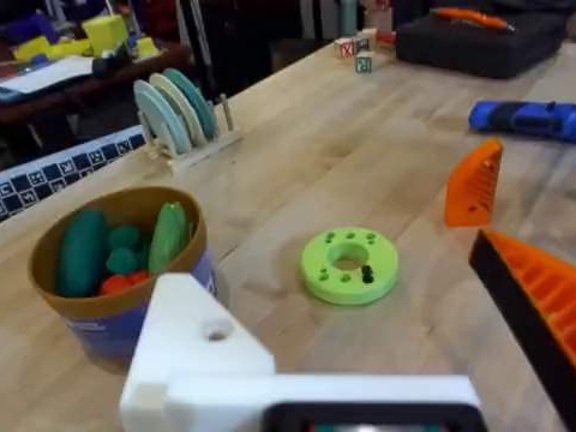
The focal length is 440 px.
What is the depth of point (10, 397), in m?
0.36
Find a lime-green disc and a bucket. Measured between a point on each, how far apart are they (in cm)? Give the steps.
Lime-green disc: pixel (357, 246), depth: about 41.3 cm
Bucket: pixel (103, 318), depth: about 30.2 cm
Offset in the image plane: about 20.1 cm
Depth offset = 41.3 - 30.2 = 11.1 cm
Straight-line distance = sqrt(offset in the image plane^2 + depth offset^2) = sqrt(20.1^2 + 11.1^2) = 23.0 cm
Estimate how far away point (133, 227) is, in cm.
40.1
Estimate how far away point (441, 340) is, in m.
0.34
